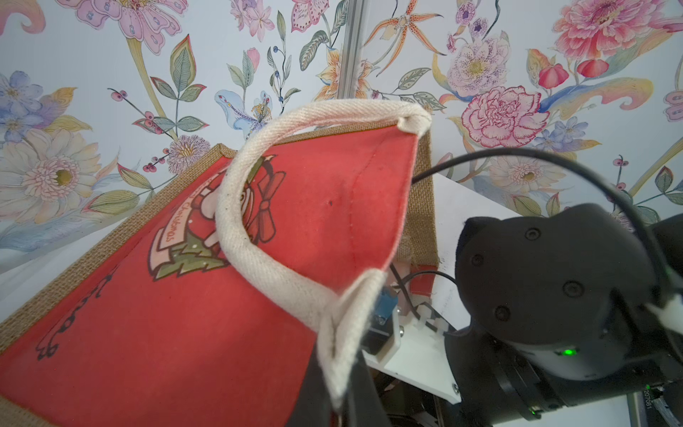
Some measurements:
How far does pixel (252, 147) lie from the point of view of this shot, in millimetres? ~156 mm.
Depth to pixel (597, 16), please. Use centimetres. ~39.6 cm.
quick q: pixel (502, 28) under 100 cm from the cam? Yes.
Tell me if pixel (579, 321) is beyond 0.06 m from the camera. Yes.
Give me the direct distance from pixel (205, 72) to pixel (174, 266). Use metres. ~0.425 m.
